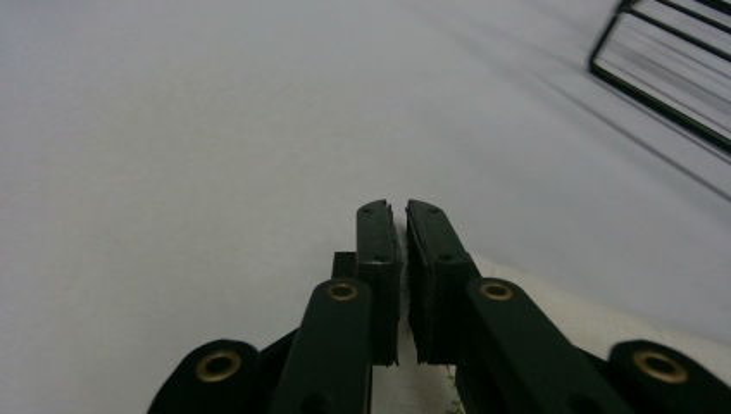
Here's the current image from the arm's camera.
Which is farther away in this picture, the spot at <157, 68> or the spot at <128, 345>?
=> The spot at <157, 68>.
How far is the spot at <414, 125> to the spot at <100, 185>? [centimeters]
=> About 13.7 cm.
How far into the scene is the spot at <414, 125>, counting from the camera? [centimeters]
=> About 17.3 cm.
